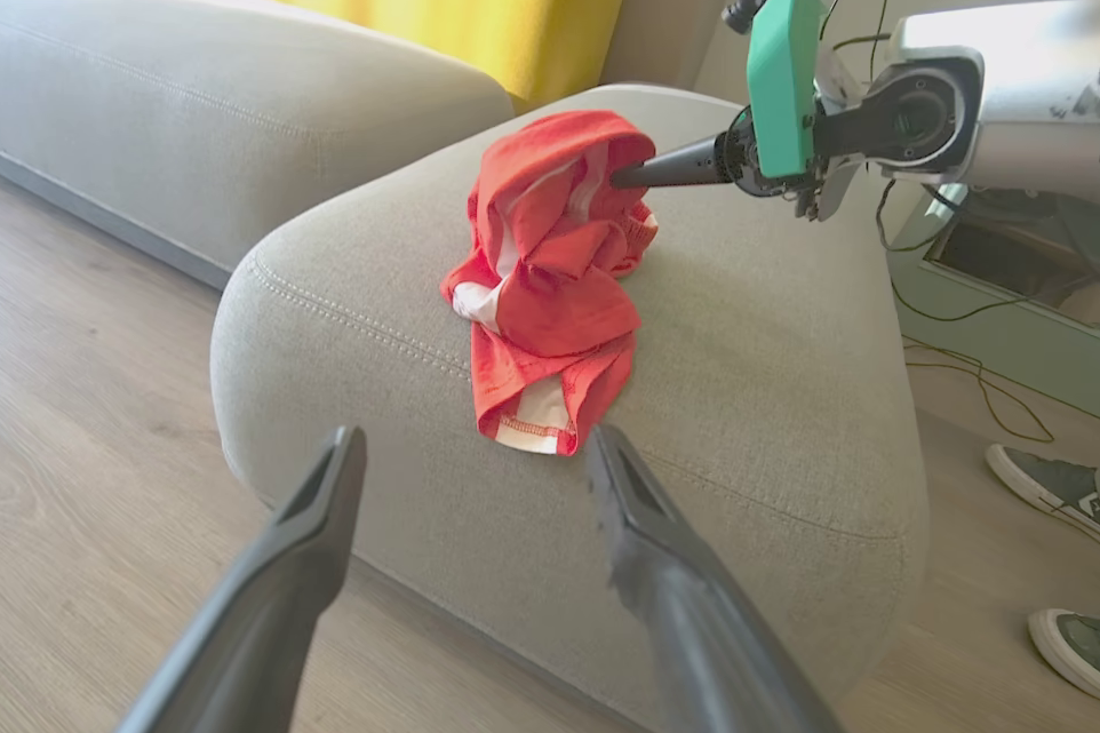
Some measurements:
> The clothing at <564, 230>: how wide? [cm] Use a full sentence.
The width of the clothing at <564, 230> is 10.8 cm.
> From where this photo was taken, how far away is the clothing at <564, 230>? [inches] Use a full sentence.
The clothing at <564, 230> is at a depth of 13.7 in.
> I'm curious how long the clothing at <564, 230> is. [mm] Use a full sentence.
Based on the photo, the length of the clothing at <564, 230> is estimated at 213 mm.
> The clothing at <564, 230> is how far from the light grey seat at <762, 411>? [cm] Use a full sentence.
The light grey seat at <762, 411> and the clothing at <564, 230> sit about 16.9 cm from each other.
